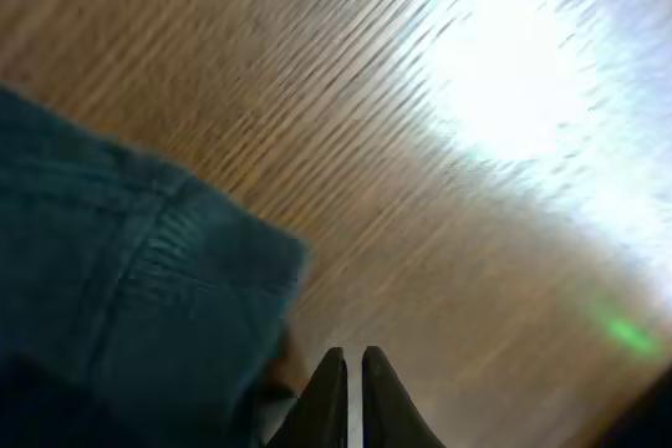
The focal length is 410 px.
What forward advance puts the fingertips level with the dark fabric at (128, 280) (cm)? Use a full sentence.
The approach-axis offset between the TCP and the dark fabric at (128, 280) is 0.5 centimeters.
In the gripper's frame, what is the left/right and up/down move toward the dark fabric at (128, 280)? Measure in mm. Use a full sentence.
To center the dark fabric at (128, 280) on the tool axis, the gripper moves 51 millimeters left and 21 millimeters up.
